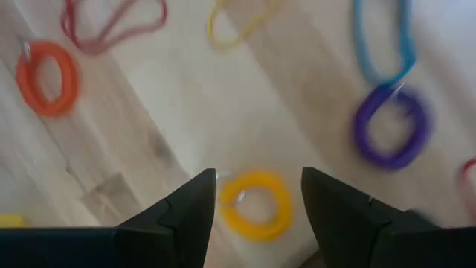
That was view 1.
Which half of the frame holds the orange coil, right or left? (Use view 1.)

left

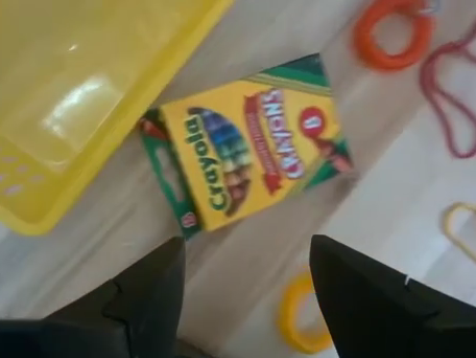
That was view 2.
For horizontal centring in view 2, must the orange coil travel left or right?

left

